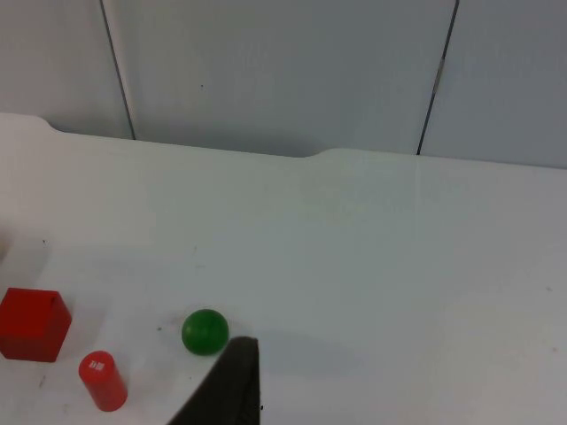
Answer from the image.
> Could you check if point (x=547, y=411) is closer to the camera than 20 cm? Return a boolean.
false
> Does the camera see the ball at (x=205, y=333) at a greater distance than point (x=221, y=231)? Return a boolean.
false
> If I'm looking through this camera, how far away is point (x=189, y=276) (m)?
0.591 m
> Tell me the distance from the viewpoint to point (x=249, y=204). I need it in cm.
67.1 cm
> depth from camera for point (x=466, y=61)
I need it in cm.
62.5 cm
